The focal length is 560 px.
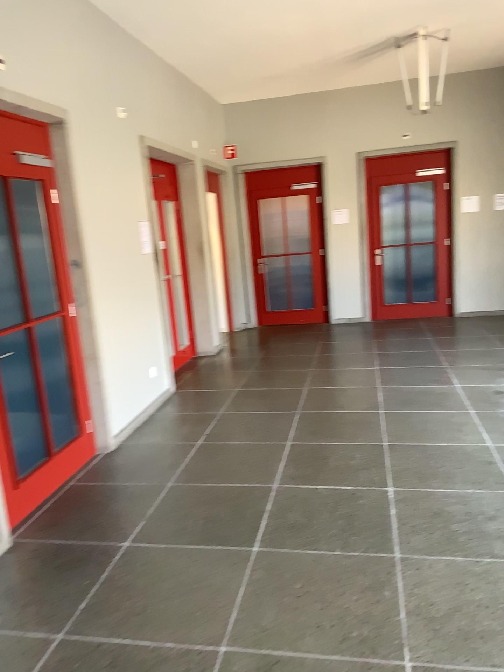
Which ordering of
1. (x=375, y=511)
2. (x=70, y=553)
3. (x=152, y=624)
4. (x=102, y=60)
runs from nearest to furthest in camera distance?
(x=152, y=624) → (x=70, y=553) → (x=375, y=511) → (x=102, y=60)

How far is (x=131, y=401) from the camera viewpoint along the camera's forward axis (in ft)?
16.1

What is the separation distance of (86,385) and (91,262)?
3.12 feet

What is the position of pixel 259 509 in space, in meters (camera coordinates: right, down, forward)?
(0.05, 1.02, 3.16)

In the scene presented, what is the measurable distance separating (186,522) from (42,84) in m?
2.95

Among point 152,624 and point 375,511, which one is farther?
point 375,511

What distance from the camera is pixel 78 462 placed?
396cm

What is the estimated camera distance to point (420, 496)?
10.4 ft

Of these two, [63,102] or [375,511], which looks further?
[63,102]

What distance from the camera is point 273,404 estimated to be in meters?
4.98

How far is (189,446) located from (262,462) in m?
0.66

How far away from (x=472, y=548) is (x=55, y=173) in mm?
3435

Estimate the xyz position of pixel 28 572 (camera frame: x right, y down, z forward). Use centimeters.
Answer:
(-108, 119, 273)

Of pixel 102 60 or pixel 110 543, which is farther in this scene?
pixel 102 60

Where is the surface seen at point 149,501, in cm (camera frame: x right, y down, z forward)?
(-61, 104, 335)

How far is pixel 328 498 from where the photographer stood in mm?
3225

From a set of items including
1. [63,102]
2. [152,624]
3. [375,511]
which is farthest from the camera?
[63,102]

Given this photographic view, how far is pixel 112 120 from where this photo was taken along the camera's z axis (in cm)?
474

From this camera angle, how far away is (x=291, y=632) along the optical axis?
2203mm

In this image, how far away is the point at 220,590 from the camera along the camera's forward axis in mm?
2484

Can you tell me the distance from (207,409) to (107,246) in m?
1.65

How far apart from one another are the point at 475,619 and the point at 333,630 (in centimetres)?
56

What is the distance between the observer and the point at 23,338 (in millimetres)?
3447
